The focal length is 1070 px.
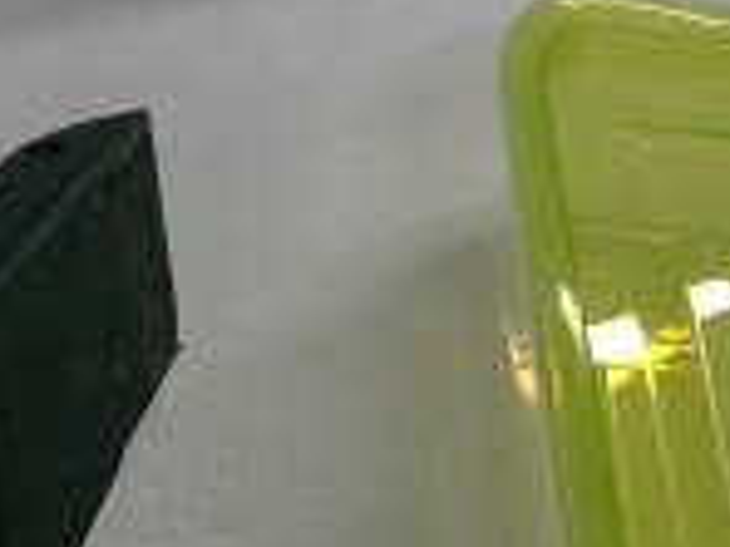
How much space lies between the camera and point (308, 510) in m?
0.170

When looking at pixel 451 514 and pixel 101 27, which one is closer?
pixel 451 514

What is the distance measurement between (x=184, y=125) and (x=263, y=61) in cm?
2.4

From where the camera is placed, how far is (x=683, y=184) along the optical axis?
0.225m

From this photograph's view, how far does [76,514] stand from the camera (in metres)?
0.087

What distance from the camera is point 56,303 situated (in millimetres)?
83

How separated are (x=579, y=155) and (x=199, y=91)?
79 mm

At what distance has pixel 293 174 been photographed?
0.666ft

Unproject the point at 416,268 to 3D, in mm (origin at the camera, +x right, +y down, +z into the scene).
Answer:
(10, -1, 198)

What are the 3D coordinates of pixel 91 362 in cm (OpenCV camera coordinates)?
(-2.2, 0.7, 8.9)

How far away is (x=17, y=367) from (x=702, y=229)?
17.2cm

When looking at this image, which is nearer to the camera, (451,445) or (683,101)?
(451,445)

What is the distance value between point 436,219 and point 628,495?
6.2 cm

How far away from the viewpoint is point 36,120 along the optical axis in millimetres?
197

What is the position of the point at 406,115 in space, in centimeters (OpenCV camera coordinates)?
(0.9, -3.2, 21.7)

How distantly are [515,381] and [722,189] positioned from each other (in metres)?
0.073

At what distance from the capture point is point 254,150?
0.204 metres

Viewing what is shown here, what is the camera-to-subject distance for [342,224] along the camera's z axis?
0.200 metres

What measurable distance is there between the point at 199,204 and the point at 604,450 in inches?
3.27

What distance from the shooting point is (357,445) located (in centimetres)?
17.7
